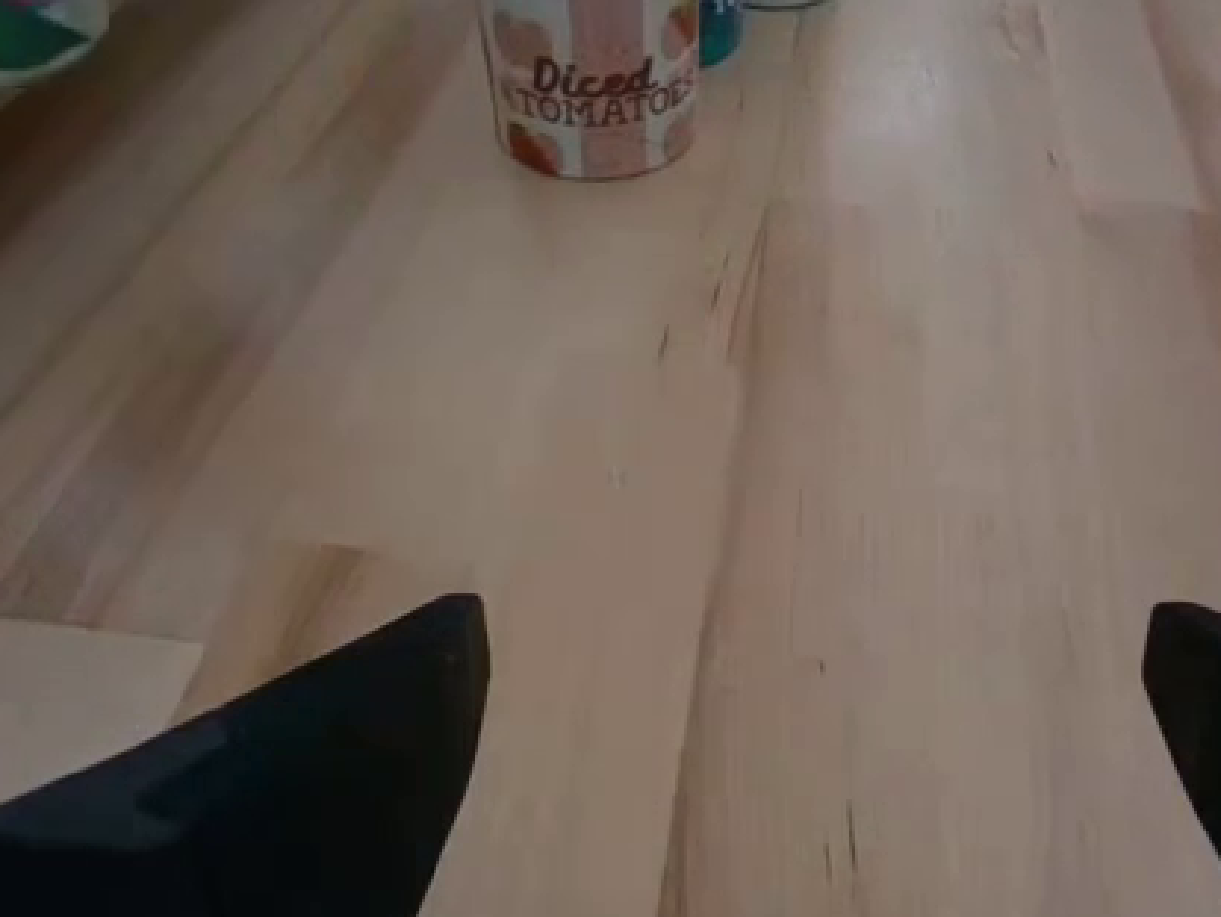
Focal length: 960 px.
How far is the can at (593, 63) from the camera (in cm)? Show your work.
True size ≈ 5.9 cm
Edge pixels: (488, 63), (697, 63)
Apparent size = 697 - 488 = 209 px
Depth = focal length × true size / apparent size = 960 × 5.9 / 209 = 27.1 cm
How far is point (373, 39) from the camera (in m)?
0.33
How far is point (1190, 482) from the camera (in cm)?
22.5
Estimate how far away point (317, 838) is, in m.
0.07
